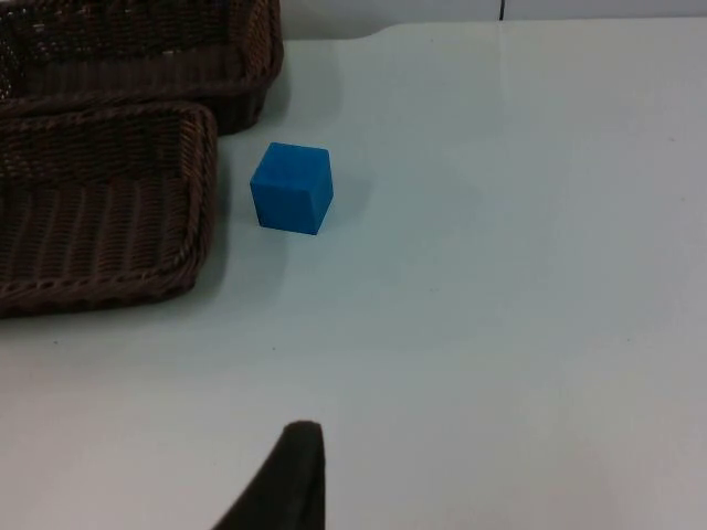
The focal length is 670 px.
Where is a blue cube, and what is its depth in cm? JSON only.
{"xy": [291, 188], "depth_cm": 50.3}
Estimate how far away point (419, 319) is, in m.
0.477
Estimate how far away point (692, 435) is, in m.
0.408
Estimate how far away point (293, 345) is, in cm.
47.1
